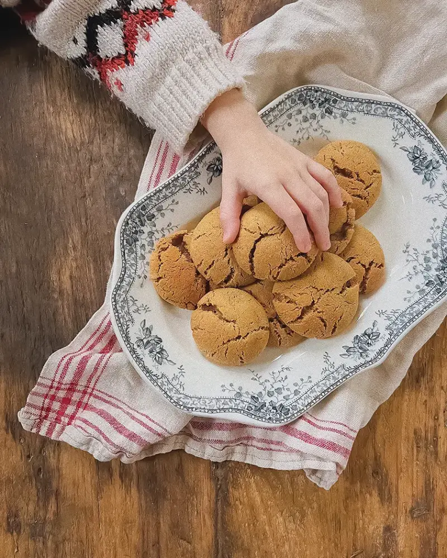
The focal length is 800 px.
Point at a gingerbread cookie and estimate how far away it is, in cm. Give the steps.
Position in the image: (319, 299)
Endpoints: (283, 321), (355, 274)
Span in pixels = sqrt((355 - 283)^2 + (321 - 274)^2) = 86 px
Actual span ≈ 6.4 cm
Distance = focal length * actual span / span in pixels = 800 * 6.4 / 86 = 59.5 cm
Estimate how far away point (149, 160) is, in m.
0.638
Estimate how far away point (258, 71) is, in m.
0.628
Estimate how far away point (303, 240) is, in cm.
57.4
